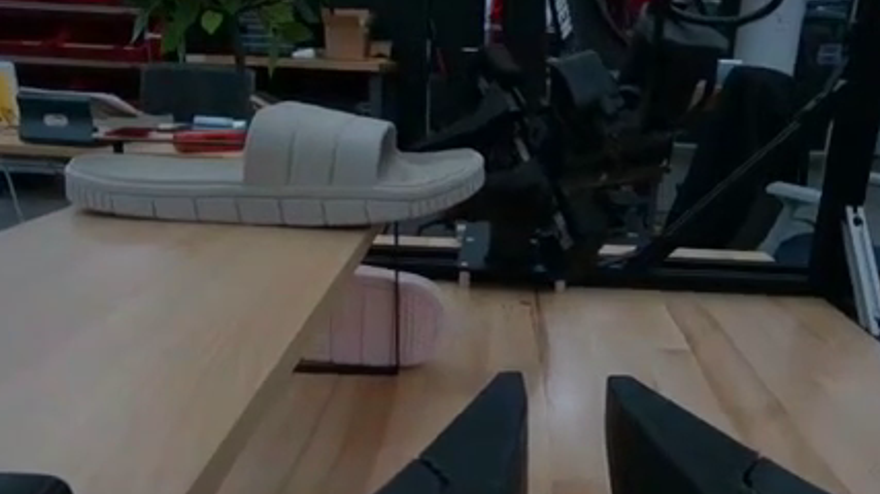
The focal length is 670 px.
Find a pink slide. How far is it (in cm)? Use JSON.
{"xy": [363, 340], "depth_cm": 54.9}
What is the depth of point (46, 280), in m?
0.276
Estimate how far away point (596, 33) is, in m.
0.576
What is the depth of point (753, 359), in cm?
62.0
